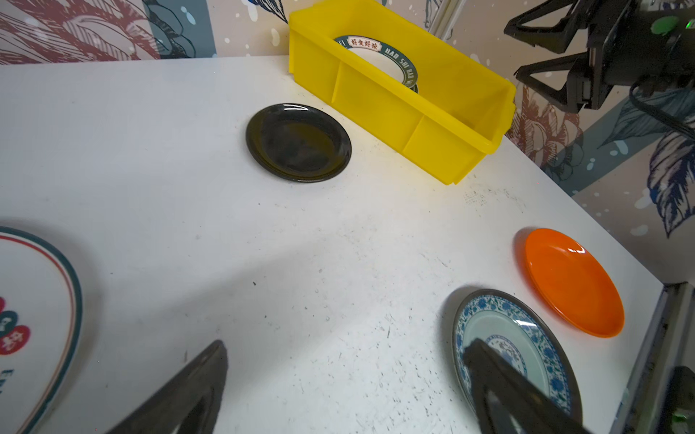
Prompt: The round glossy black plate at (298, 142) is the target. Which way does the orange plate at (575, 286) have to move in the image to reach it, right or left?
Response: Left

Prompt: Considering only the image's vertical axis, to reach the orange plate at (575, 286), which way does the round glossy black plate at (298, 142) need to move?
Response: Down

